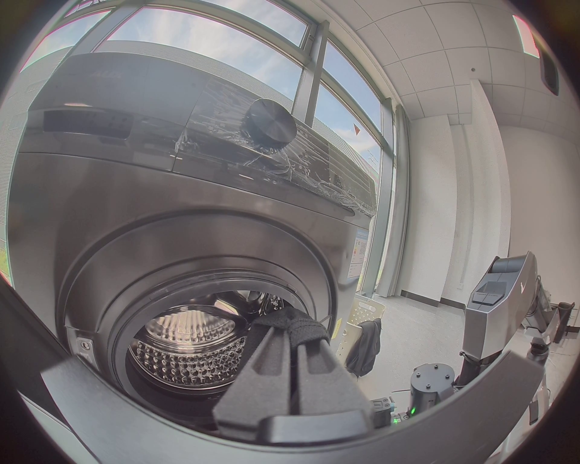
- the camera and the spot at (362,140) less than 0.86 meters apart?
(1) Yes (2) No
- 2
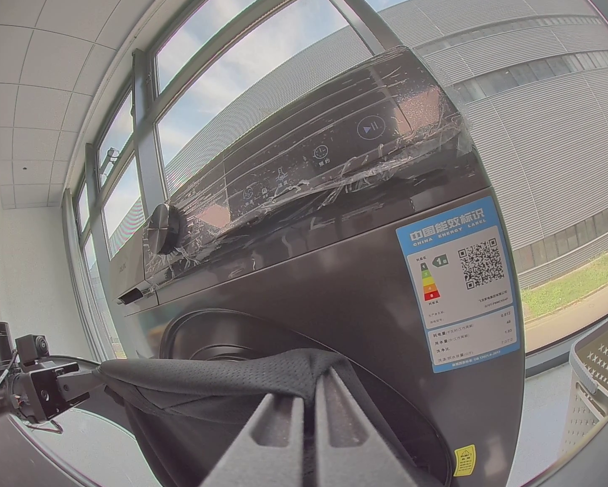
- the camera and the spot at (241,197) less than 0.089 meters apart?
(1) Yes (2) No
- 2
